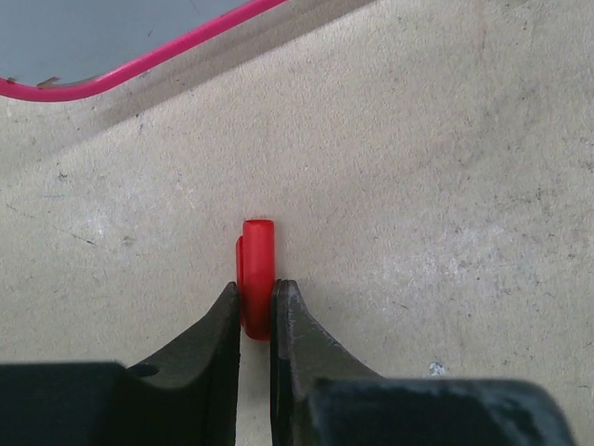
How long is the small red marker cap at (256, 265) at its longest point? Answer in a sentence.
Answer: At its longest, the small red marker cap at (256, 265) measures roughly 4.2 centimeters.
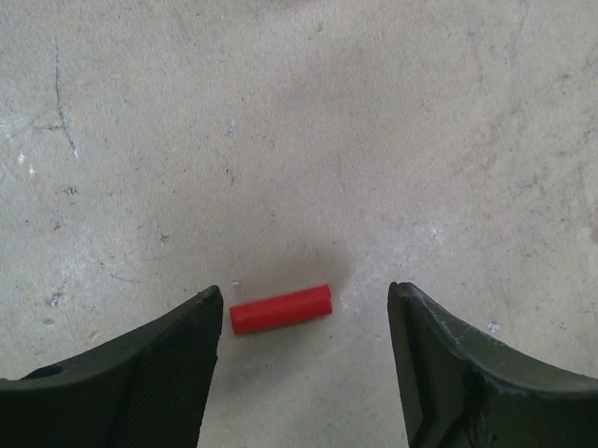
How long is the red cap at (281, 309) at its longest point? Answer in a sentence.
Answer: At its longest, the red cap at (281, 309) measures roughly 4.2 centimeters.
